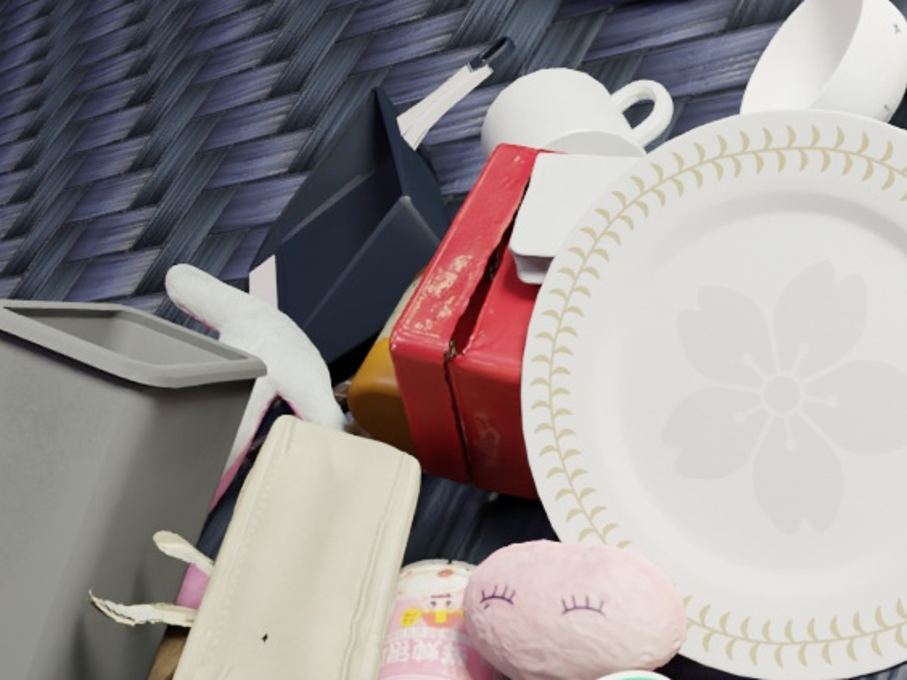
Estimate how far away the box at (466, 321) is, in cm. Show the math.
Edge pixels: (500, 145), (495, 492)
Real size ≈ 18.5 cm
Apparent size = √((500 − 495)² + (492 − 145)²) = 347 px
Focal length ≈ 1480 px
Depth = focal length × real size / apparent size = 1480 × 18.5 / 347 = 78.9 cm
